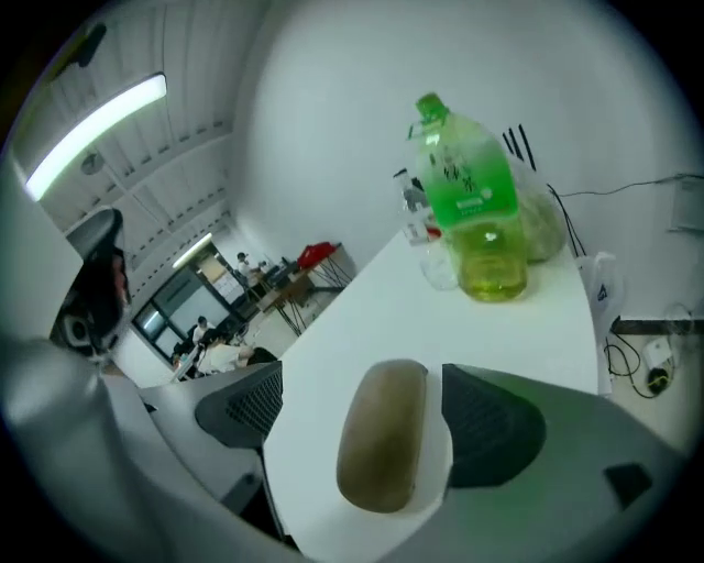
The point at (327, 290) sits 3014 millimeters from the camera.
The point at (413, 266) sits 455 millimeters from the camera.
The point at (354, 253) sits 1681 millimeters from the camera.
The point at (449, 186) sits 152 millimeters from the camera.
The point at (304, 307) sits 3014 millimeters from the camera.
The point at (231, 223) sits 3663 millimeters from the camera.
